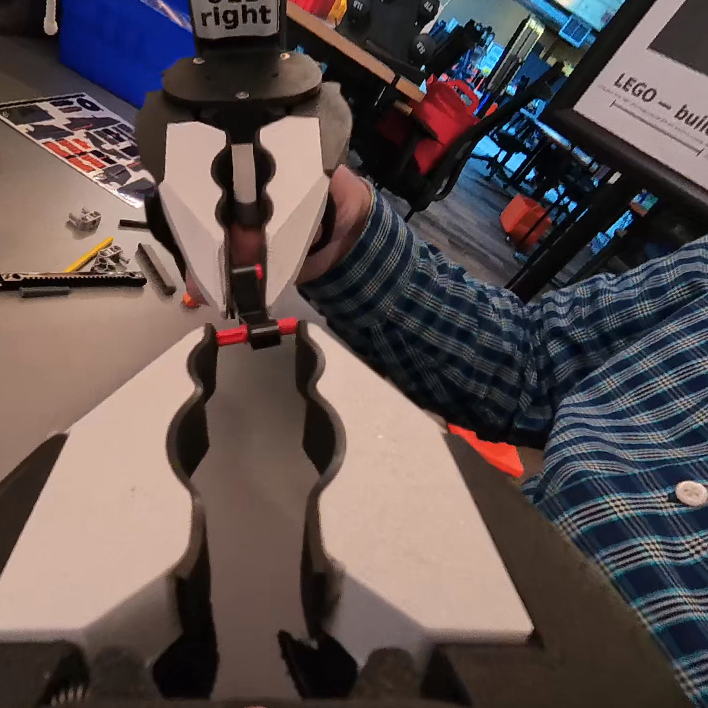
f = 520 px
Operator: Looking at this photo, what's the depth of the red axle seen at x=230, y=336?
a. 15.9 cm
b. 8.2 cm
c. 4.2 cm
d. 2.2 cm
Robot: a. 15.9 cm
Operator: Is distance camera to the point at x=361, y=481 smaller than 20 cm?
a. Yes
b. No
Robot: a. Yes
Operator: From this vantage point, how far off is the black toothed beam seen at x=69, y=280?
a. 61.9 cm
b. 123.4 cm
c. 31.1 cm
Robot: c. 31.1 cm
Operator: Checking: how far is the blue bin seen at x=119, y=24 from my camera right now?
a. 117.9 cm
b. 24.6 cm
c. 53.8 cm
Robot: c. 53.8 cm
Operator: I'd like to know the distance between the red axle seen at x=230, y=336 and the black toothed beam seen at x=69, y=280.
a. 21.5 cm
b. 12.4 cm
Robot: a. 21.5 cm
